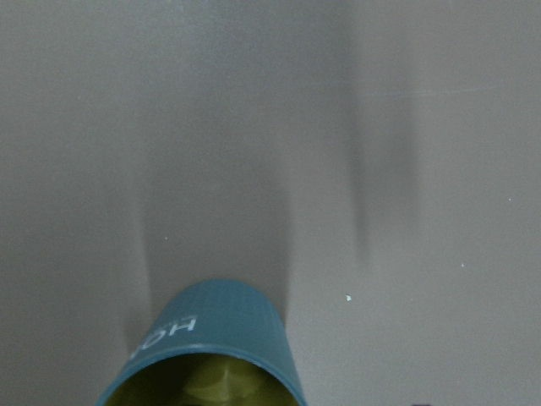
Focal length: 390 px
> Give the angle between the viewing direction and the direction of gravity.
Around 6 degrees
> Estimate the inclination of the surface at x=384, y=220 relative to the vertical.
Around 90 degrees
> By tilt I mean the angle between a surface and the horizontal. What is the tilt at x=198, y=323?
Around 89 degrees
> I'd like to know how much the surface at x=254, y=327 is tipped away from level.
Around 88 degrees
